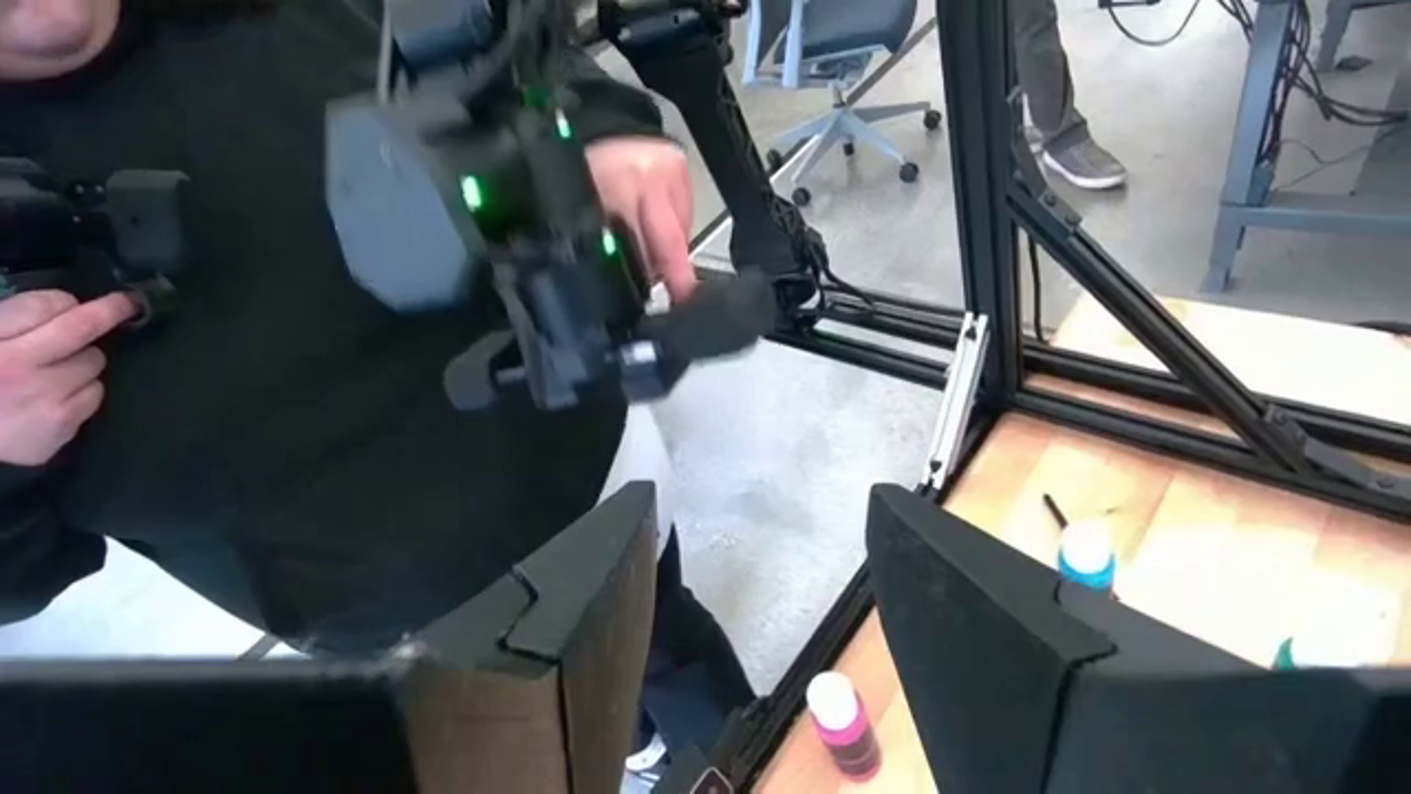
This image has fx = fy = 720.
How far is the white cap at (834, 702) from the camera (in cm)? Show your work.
Physical span: about 3.4 cm
Edges: (812, 680), (854, 722)
Span in the image = sqrt((854 - 812)^2 + (722 - 680)^2) = 59 px
Depth = focal length * physical span / span in the image = 720 * 3.4 / 59 = 41.5 cm
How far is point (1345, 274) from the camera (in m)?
1.625
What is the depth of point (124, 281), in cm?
35.1
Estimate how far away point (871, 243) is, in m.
2.402
